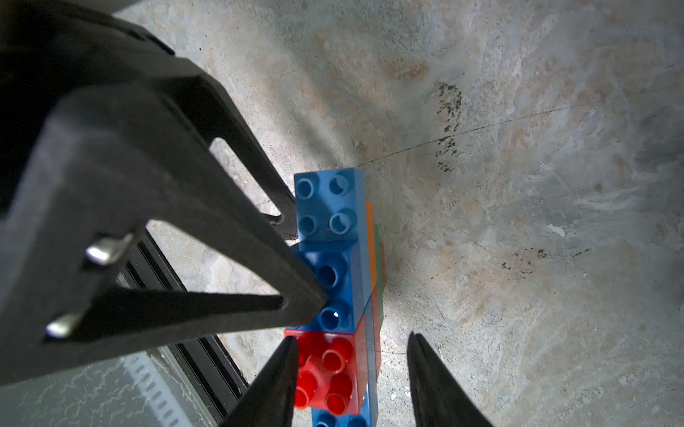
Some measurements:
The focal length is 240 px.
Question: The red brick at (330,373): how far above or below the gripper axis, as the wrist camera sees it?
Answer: Down 0.4 inches

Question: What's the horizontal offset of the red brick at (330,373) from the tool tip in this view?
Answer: Left 0.3 inches

